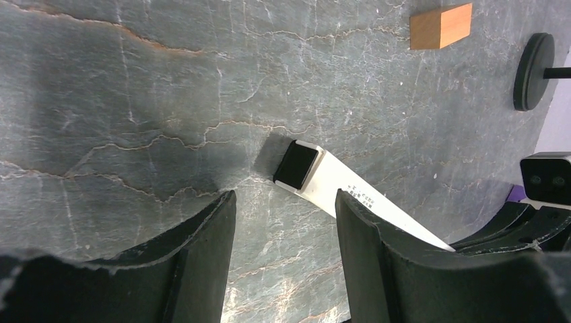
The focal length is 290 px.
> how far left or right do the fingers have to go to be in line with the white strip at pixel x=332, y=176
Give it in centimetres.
Right: 2.6cm.
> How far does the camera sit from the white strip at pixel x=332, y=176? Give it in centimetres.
Roughly 16.6cm.
